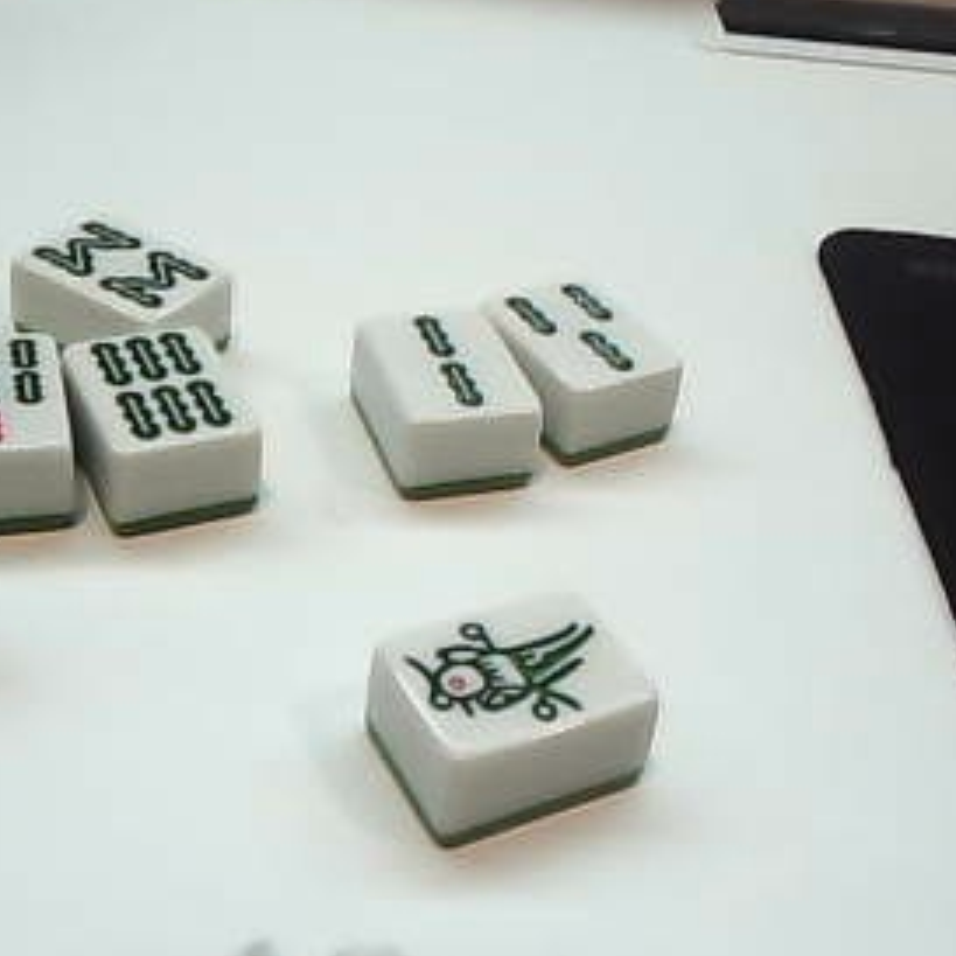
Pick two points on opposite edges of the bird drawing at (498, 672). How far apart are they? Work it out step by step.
Actual size ~ 2.8 cm
Endpoints: (418, 672), (576, 672)
Apparent size = 576 - 418 = 158 px
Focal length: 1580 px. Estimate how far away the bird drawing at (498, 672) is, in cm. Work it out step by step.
Distance from the camera = focal length * actual size / apparent size = 1580 * 2.8 / 158 = 28.0 cm
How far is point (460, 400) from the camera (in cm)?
34.8
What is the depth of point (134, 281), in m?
0.374
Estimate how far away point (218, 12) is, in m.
0.572
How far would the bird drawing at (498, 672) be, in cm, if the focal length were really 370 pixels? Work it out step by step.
Distance from the camera = focal length * actual size / apparent size = 370 * 2.8 / 158 = 6.6 cm
